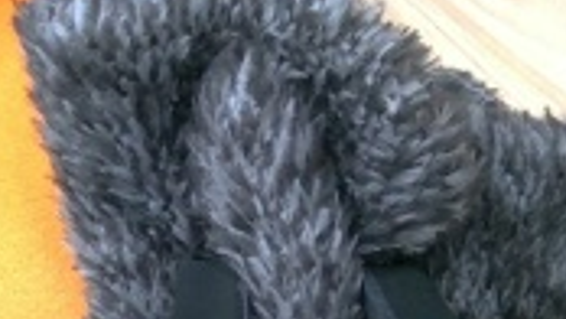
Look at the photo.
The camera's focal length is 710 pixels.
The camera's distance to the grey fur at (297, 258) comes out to 8.2 cm.
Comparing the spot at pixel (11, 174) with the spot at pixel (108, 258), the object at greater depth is the spot at pixel (11, 174).
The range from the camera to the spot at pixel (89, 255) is 8.8 cm.
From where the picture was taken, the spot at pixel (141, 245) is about 8.8 cm away.
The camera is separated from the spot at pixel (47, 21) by 8.4 cm.
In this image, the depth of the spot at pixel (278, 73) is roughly 8.5 cm.
